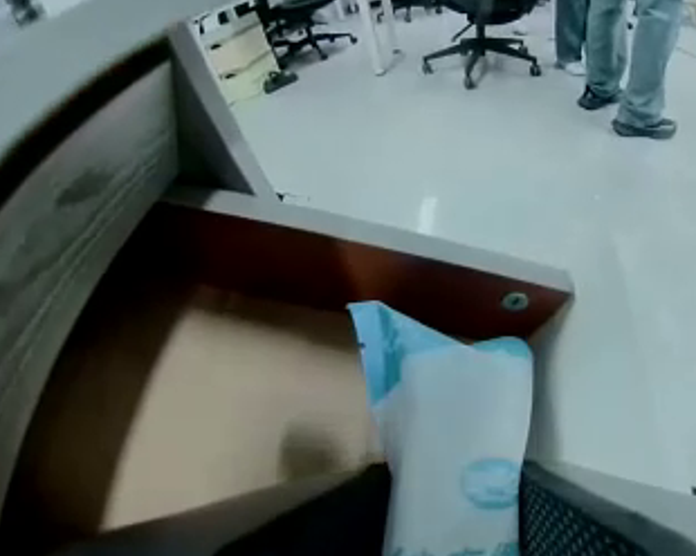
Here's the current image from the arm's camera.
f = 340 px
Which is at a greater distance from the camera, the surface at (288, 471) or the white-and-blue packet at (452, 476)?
The surface at (288, 471)

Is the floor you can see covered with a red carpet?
No, the floor is pale, smooth and shiny.

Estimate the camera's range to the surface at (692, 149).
0.833m

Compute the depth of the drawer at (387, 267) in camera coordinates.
0.142m

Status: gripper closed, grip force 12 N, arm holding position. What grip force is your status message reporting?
12 N

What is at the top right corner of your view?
The legs of people standing there in jeans and dark shoes.

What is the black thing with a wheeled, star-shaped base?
An office chair.

